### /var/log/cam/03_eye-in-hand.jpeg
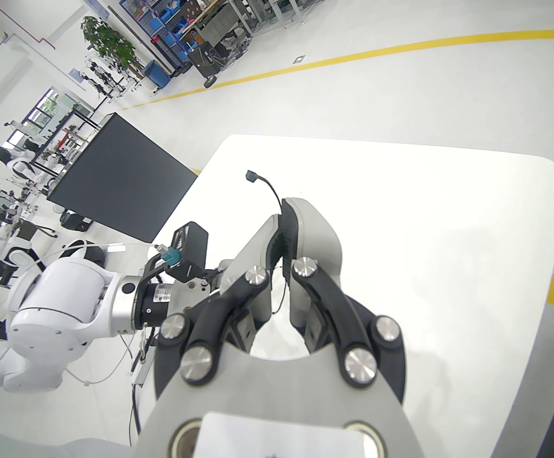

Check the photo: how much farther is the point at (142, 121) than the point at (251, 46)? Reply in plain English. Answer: How much farther the point at (142, 121) is than the point at (251, 46) from the camera: 3.9 feet.
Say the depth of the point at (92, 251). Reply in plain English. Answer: From the viewpoint of this photo, the point at (92, 251) is 8.2 feet away.
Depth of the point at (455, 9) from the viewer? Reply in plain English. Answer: The point at (455, 9) appears at a camera distance of 5.0 feet.
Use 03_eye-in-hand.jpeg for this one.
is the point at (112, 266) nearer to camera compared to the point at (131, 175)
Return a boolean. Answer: False
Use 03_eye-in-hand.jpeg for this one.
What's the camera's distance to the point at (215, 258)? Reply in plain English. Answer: The distance from the camera to the point at (215, 258) is 2.1 feet.
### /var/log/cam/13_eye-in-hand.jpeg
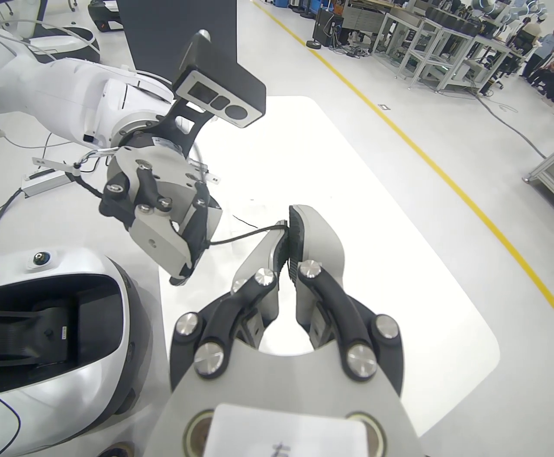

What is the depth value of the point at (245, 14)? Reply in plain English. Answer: As far as I can tell, the point at (245, 14) is 13.9 feet from the camera.
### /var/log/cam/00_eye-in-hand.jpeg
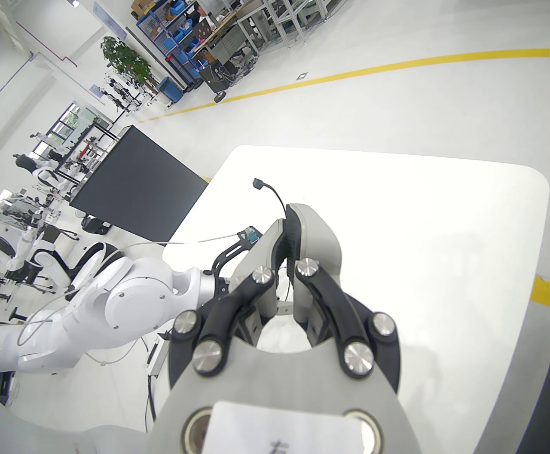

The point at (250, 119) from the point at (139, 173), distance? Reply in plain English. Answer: A straight line from the point at (250, 119) to the point at (139, 173) would be 5.7 feet long.
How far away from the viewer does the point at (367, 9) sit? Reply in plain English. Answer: The point at (367, 9) sits 9.0 feet from the camera.
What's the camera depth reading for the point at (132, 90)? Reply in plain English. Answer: In camera coordinates, the point at (132, 90) has a depth of 19.2 feet.
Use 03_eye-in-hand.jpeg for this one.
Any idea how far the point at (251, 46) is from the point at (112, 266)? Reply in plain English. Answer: The point at (112, 266) lies at a distance from the point at (251, 46) of about 14.1 feet.
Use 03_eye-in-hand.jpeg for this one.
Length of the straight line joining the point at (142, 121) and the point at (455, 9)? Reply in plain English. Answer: The vector from the point at (142, 121) to the point at (455, 9) has a length of 19.2 feet.
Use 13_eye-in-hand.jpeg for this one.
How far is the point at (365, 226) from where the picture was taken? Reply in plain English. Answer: The distance from the camera to the point at (365, 226) comes out to 1.7 feet.
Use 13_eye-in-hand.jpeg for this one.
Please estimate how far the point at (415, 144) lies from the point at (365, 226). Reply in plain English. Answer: As the crow flies, the point at (415, 144) to the point at (365, 226) is 7.5 feet.
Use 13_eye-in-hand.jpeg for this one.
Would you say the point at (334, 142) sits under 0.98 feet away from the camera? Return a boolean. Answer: False
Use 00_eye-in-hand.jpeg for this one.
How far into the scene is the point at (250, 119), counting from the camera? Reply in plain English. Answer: The camera is separated from the point at (250, 119) by 9.4 feet.
